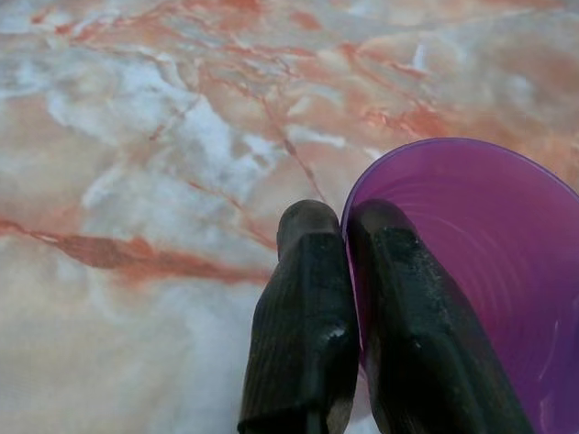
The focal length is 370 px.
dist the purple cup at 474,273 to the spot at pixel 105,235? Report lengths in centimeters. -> 17.4
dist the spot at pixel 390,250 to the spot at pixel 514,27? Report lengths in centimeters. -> 34.2
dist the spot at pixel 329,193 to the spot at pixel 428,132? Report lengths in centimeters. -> 8.5
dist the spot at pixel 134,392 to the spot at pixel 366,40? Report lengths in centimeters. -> 28.1
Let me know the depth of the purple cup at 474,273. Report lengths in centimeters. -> 13.8
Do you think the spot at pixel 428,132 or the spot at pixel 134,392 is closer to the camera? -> spot at pixel 134,392
